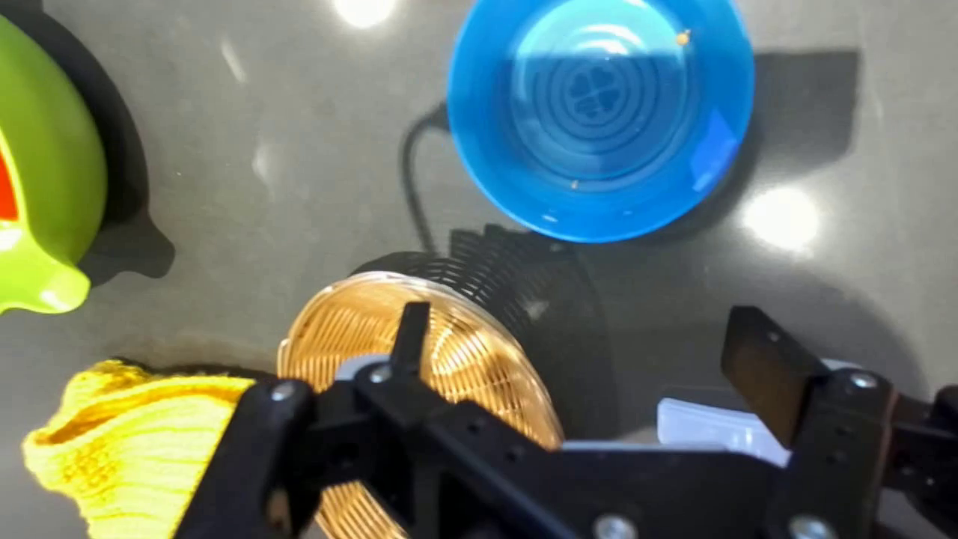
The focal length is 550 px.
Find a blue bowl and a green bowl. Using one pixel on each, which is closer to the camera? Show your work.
Blue bowl: pixel (592, 212), depth ≈ 26.3 cm
Green bowl: pixel (52, 165), depth ≈ 30.0 cm
Compare the depths: 26.3 < 30.0
Closer to the camera: blue bowl
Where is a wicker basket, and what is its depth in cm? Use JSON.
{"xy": [480, 337], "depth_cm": 30.9}
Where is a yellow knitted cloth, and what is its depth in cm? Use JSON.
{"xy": [141, 442], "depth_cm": 38.5}
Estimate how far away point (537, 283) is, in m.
0.310
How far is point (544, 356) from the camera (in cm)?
32.4
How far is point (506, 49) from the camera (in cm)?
25.2
